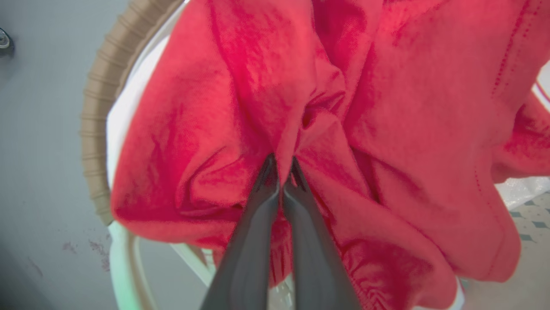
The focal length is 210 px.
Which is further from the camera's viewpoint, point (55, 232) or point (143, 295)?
point (55, 232)

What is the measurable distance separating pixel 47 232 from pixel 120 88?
0.338 metres

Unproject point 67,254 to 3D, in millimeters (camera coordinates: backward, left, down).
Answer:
(-271, 290, 151)

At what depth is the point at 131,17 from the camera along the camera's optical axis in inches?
3.28

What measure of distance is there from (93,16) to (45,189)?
9.25 inches

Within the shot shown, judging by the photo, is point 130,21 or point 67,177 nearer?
point 130,21

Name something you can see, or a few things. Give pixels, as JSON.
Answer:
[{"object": "red clothing", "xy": [386, 129]}]

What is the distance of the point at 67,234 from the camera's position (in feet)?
0.881

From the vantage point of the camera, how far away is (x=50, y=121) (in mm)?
255

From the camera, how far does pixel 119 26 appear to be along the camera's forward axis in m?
0.082

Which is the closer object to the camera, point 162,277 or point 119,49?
point 119,49

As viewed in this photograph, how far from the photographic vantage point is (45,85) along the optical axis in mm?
251

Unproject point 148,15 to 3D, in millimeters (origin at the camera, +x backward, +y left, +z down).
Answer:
(-88, 55, -57)

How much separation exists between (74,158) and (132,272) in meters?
0.273

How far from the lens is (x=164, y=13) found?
91mm

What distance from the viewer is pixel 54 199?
26.5 cm

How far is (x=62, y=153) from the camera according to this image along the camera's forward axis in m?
0.258

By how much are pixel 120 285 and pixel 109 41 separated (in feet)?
0.317
